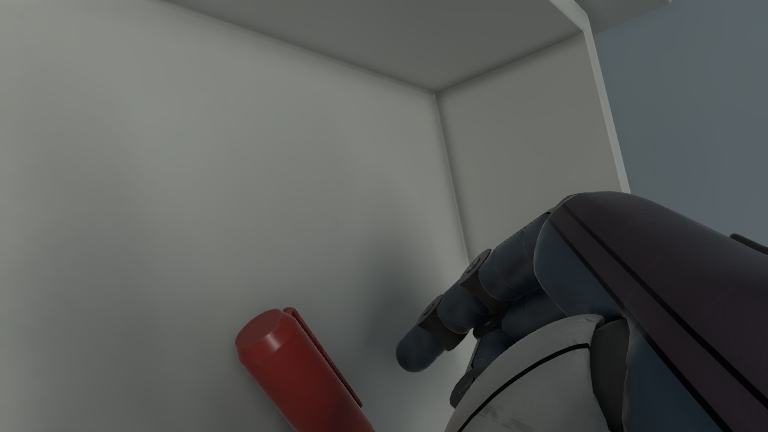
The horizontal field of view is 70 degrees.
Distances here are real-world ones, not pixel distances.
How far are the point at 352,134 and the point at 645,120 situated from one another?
7.83 inches

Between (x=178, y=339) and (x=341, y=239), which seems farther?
(x=341, y=239)

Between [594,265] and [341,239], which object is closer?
[594,265]

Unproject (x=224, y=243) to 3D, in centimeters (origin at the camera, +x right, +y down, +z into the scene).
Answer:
(-4.5, 0.8, 15.3)

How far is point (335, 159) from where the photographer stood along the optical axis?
0.201 meters

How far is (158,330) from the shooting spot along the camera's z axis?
0.132 meters

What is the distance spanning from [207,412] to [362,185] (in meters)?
0.102

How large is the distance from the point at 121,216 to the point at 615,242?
10.9cm

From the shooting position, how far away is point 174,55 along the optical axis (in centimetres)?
15.3

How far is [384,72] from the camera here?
236mm

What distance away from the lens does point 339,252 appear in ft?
0.627

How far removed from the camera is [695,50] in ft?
1.001

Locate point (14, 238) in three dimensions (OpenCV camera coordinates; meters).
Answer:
(-0.075, 0.005, 0.112)

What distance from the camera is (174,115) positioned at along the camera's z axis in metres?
0.149

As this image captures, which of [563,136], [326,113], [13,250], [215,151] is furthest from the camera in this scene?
[563,136]

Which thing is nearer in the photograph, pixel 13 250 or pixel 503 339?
pixel 13 250

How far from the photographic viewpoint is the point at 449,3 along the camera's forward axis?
18.5cm

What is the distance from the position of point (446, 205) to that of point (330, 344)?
10.6 cm

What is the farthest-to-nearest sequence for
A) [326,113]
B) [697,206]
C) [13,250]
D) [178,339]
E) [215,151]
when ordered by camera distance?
[697,206] > [326,113] > [215,151] > [178,339] > [13,250]

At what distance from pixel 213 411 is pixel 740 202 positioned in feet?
0.939

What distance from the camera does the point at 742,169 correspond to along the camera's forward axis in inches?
11.52

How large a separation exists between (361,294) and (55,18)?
12.2 cm

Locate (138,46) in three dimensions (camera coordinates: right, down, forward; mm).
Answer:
(-65, -45, 145)
